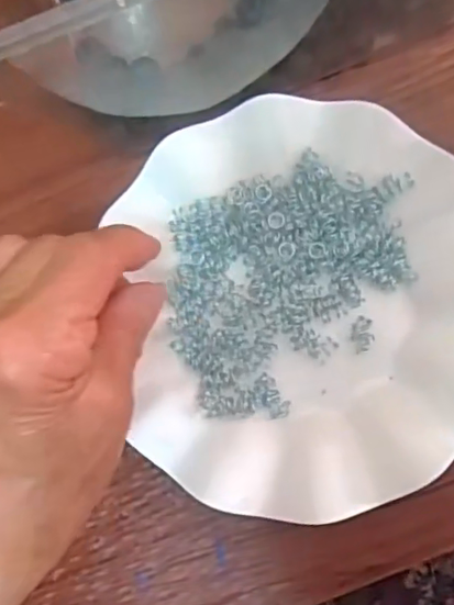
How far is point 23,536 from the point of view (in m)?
0.191

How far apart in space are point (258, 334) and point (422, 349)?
0.075 metres

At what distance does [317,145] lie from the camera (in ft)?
0.951

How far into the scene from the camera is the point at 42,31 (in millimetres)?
176

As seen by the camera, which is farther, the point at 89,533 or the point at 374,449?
the point at 89,533

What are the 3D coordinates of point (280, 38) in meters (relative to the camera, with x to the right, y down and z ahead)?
(0.026, -0.125, 0.300)

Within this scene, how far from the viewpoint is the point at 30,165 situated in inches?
13.20

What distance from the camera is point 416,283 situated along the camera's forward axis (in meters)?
0.283

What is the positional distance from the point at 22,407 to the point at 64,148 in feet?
0.608

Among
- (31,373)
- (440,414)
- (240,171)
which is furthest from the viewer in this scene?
(240,171)

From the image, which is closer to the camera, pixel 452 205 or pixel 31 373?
pixel 31 373

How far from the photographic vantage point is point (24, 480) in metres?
0.188

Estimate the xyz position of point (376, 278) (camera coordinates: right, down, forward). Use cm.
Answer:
(6.9, -1.1, 28.8)

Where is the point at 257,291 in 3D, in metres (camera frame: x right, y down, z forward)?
(0.015, -0.005, 0.296)

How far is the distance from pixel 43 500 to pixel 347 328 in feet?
0.510

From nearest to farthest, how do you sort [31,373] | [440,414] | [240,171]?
[31,373], [440,414], [240,171]

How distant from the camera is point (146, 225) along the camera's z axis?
29.7 centimetres

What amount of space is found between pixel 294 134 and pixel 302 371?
0.361 ft

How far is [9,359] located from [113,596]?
0.170m

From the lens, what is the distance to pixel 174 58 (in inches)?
12.49

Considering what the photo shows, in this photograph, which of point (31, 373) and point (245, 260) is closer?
point (31, 373)

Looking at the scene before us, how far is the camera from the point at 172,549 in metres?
0.296

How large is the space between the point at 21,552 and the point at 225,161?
0.608 feet
